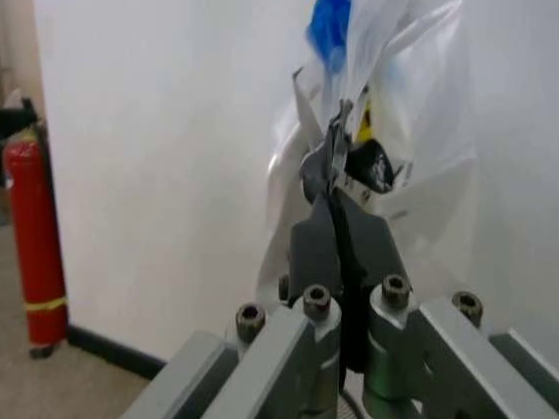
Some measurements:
Q1. From this photo, how wide is the red cylinder (centimeters)?
A1. Around 10.5 cm

